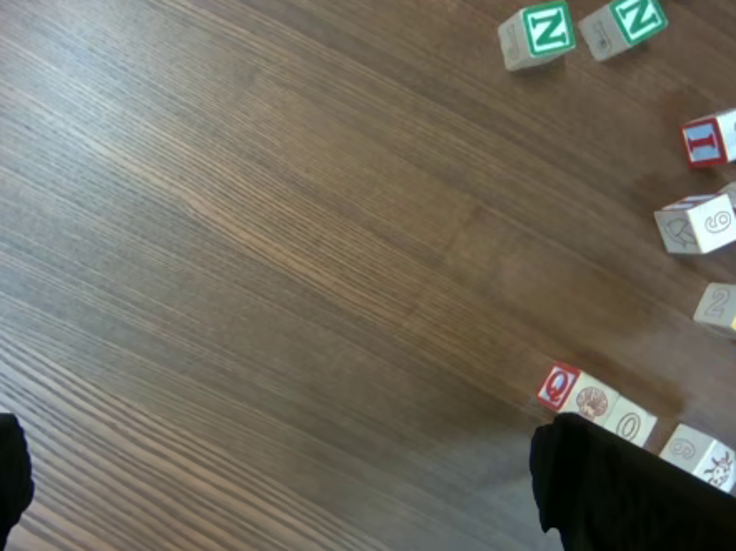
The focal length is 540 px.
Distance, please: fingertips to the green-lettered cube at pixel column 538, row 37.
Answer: 31.6 centimetres
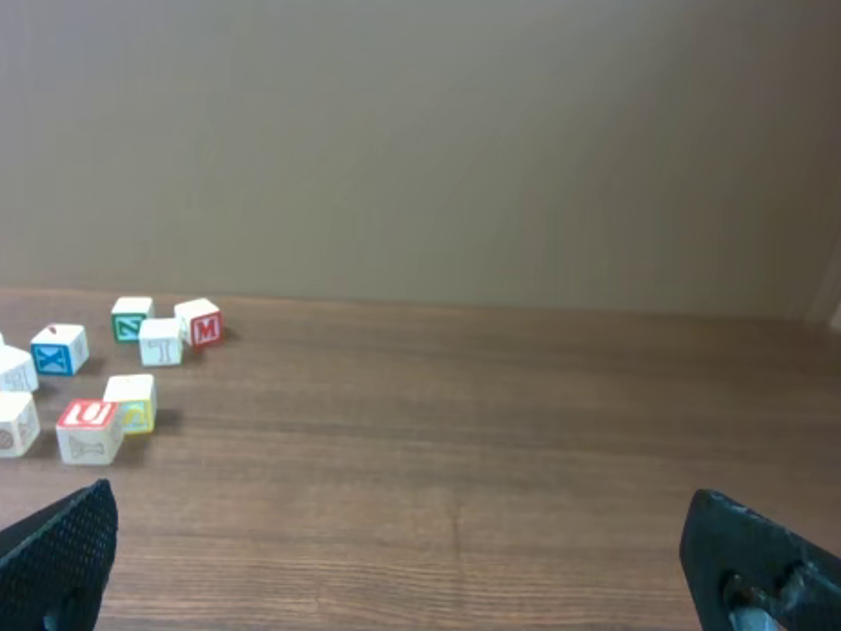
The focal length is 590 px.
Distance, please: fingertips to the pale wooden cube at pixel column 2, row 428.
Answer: 37.4 centimetres
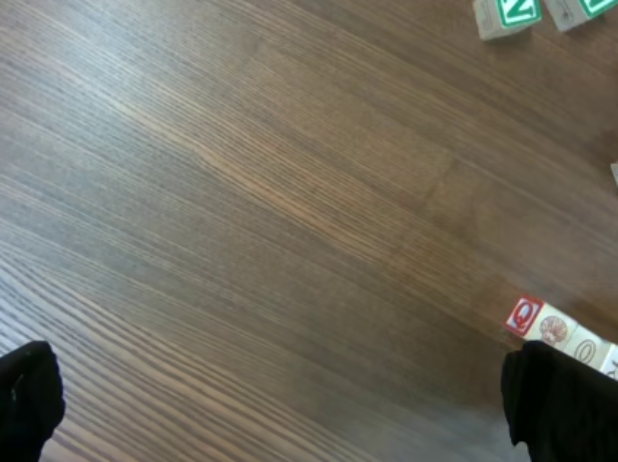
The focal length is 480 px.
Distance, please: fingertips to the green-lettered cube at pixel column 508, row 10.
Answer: 31.6 centimetres
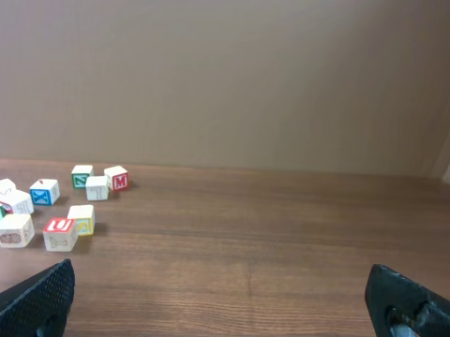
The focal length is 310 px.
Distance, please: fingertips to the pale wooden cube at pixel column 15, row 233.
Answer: 37.5 centimetres
